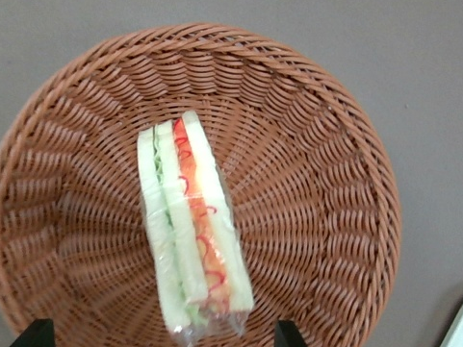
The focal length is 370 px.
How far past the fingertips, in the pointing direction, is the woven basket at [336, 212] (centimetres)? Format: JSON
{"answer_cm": 13.3}
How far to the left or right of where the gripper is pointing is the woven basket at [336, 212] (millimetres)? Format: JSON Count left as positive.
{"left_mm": -123}
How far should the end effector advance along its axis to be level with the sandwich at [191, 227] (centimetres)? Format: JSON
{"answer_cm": 4.6}
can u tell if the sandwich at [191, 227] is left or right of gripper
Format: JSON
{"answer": "right"}
